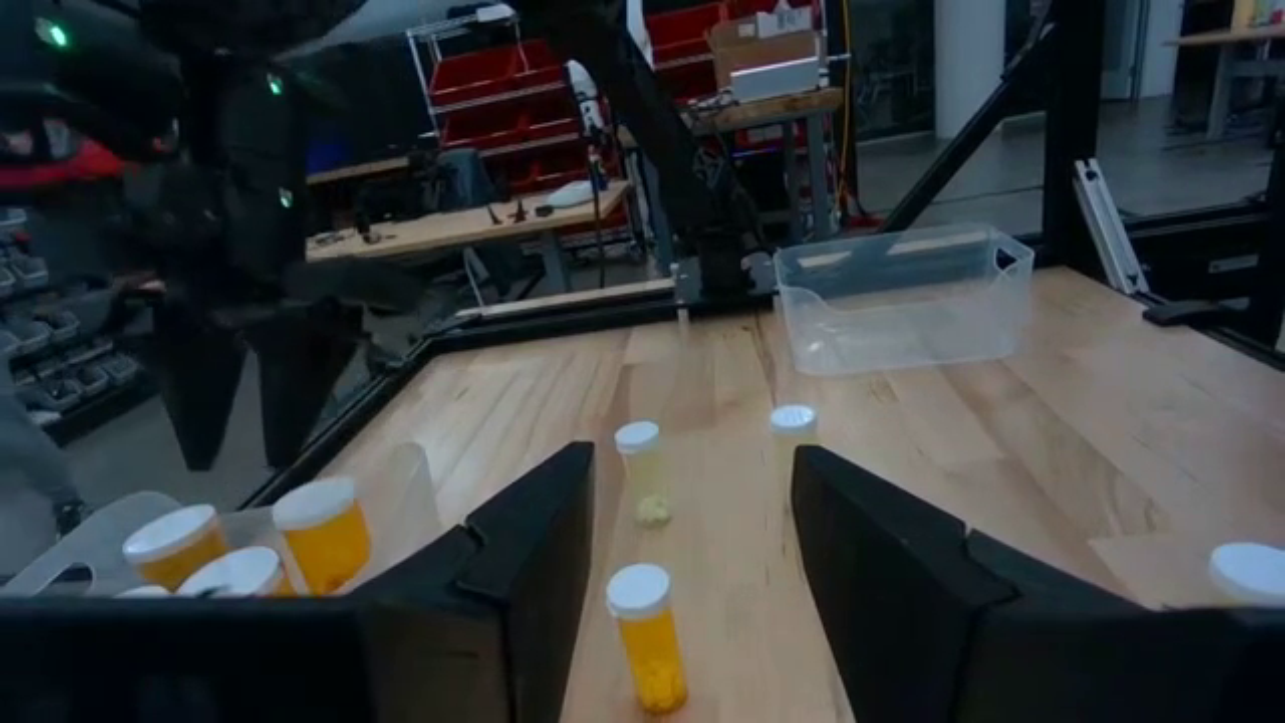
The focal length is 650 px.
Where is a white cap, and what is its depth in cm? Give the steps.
Pixel: (639, 583)
Edge pixels: (607, 592), (669, 592)
Size in pixels = 669 - 607 = 62 px
Physical size ≈ 2.6 cm
Distance from the camera = focal length * physical size / size in pixels = 650 * 2.6 / 62 = 27.3 cm
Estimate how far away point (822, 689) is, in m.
0.277
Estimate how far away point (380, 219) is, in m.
3.198
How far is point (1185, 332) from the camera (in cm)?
51.3
